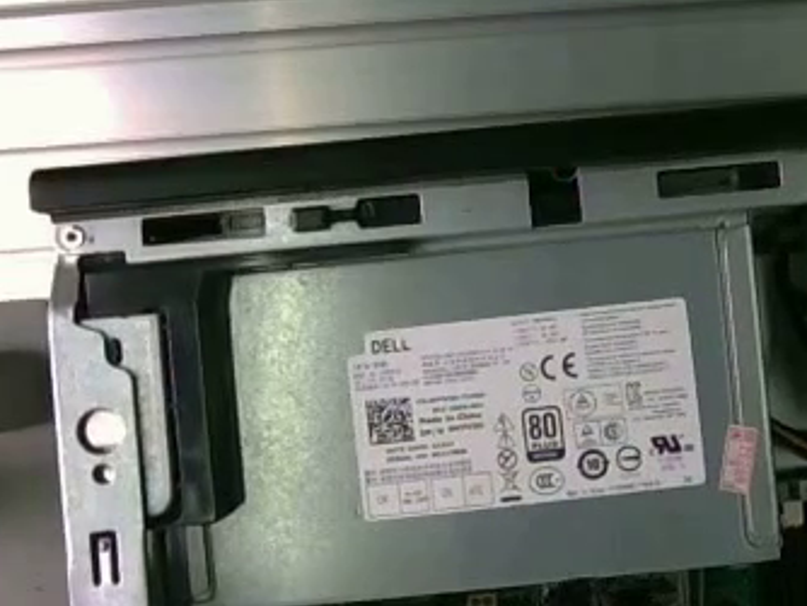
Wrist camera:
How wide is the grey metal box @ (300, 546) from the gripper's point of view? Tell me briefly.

Approximately 0.075 m.

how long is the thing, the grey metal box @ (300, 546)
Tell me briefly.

I'd say 0.116 m.

